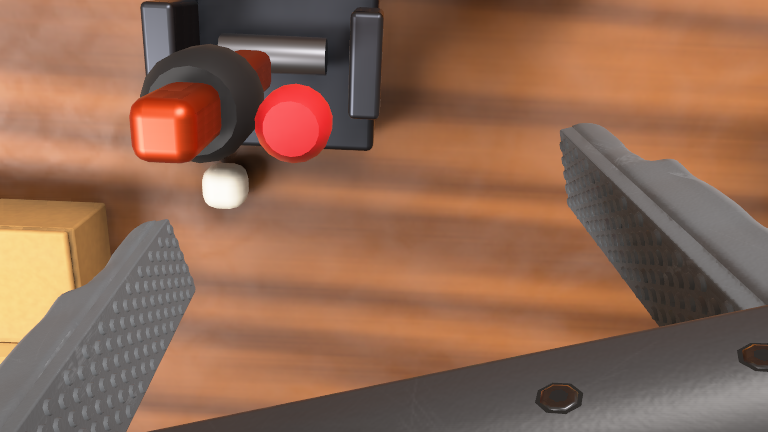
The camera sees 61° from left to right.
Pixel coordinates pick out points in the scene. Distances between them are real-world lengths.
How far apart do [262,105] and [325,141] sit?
0.067 ft

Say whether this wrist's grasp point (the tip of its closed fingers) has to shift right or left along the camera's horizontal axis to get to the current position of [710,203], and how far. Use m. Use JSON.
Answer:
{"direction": "right", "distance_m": 0.063}

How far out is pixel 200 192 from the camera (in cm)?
44.1

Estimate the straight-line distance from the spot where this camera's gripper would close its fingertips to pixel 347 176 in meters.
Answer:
0.253

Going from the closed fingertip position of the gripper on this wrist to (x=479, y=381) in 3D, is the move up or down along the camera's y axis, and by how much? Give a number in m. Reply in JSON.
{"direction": "down", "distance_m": 0.019}

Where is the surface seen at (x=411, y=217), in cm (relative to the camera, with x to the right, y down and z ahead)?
(1.9, 0.1, 44.6)

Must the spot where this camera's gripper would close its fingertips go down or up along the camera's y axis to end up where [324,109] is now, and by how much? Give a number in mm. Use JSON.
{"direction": "up", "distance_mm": 29}

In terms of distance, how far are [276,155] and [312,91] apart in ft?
0.070

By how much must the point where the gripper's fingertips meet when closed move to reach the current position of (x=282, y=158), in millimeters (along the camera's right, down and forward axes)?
(-25, -16, 4)

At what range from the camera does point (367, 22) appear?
31.0 cm

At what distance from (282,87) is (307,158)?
0.022 metres

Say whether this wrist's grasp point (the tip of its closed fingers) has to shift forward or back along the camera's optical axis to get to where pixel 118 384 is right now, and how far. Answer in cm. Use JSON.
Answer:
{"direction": "back", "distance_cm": 4.8}

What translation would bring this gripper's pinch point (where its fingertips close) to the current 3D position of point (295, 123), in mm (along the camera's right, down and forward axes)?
(-21, -25, -1)

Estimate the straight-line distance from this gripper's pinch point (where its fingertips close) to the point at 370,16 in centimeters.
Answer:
15.5

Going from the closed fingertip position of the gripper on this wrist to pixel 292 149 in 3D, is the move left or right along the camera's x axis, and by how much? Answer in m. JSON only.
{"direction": "left", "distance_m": 0.022}

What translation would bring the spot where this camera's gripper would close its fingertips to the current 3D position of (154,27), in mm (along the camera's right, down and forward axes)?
(-105, -89, 126)

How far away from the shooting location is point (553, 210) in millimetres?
444

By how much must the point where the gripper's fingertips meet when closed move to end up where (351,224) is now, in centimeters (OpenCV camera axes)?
(-1.8, 0.7, 26.3)

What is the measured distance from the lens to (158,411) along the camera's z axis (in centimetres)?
50.1

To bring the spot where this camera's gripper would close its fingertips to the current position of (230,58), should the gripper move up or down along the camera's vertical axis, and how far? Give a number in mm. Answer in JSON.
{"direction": "up", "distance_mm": 49}
